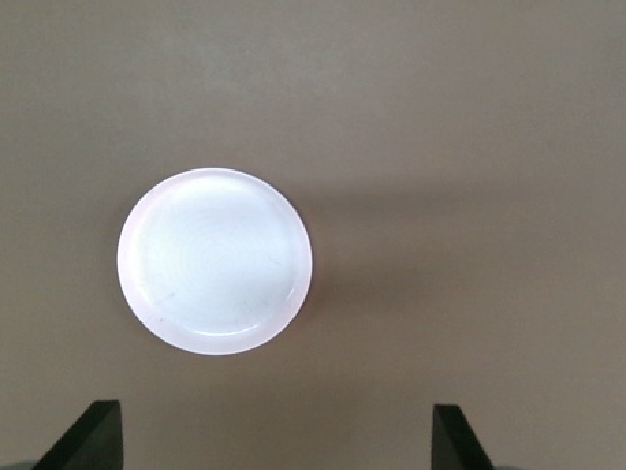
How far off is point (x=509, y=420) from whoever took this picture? approx. 0.568 m
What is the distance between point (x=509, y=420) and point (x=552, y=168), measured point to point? approx. 0.271 m
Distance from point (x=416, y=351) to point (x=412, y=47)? approx. 0.304 m
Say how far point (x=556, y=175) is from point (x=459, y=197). approx. 0.100 m
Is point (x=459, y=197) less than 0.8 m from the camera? yes
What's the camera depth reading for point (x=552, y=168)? approx. 0.521 m
